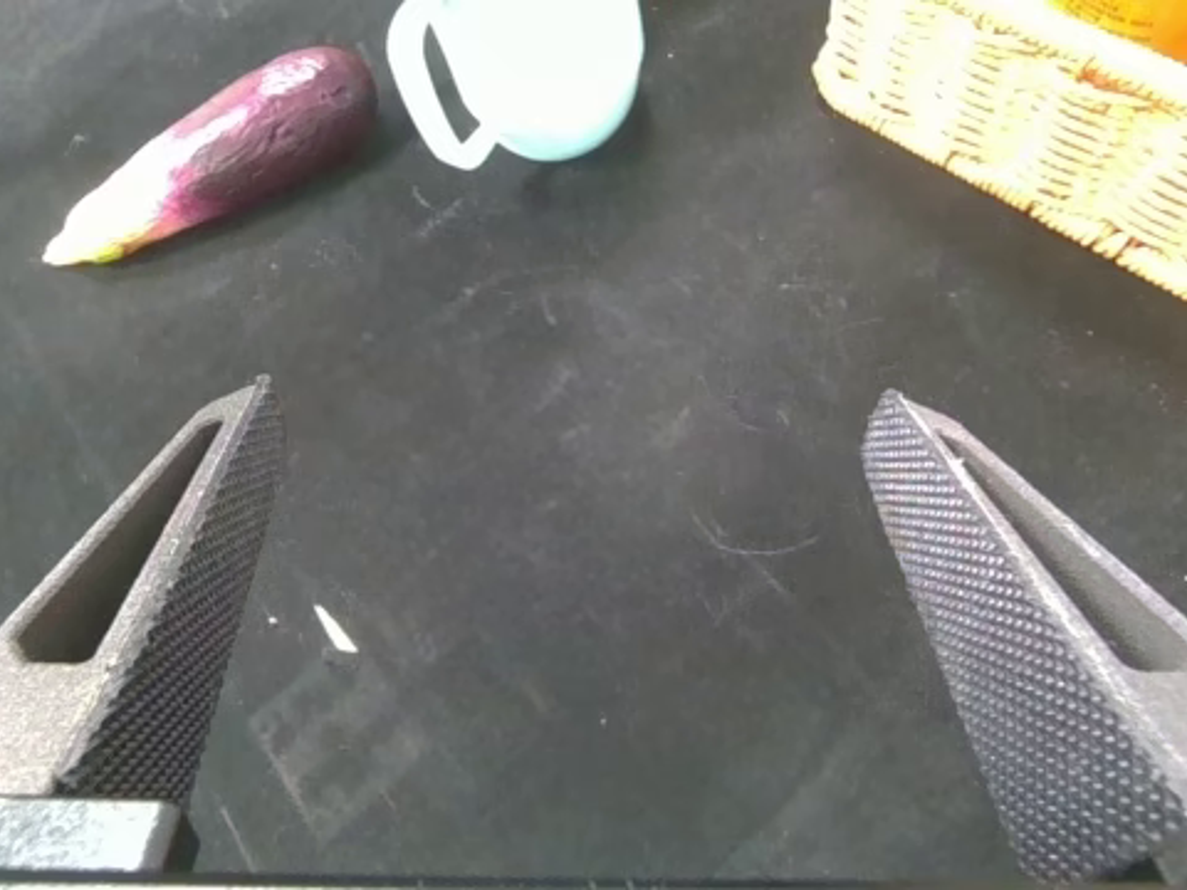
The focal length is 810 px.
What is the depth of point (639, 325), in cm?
28.7
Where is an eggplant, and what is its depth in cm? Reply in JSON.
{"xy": [280, 127], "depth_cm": 32.9}
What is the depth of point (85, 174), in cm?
39.7
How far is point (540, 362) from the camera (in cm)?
29.1
